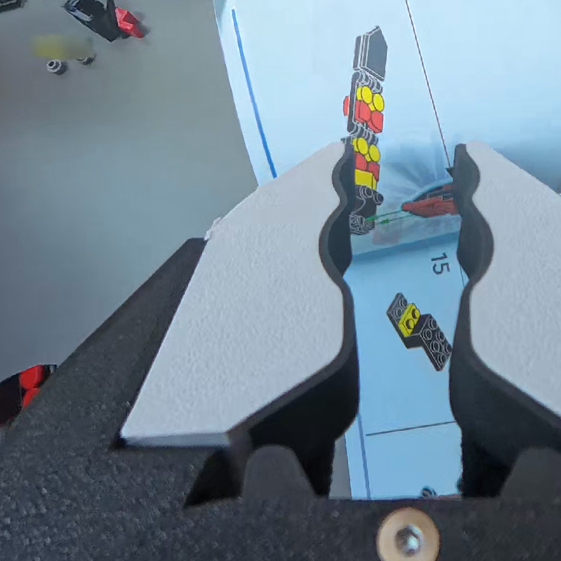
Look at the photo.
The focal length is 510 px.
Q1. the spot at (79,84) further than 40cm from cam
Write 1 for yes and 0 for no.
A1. 0

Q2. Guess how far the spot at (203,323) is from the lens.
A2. about 8.4cm

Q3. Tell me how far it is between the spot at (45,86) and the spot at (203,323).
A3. about 25.8cm

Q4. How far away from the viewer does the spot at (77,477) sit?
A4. about 7.0cm

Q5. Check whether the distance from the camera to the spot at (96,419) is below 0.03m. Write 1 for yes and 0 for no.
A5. 0

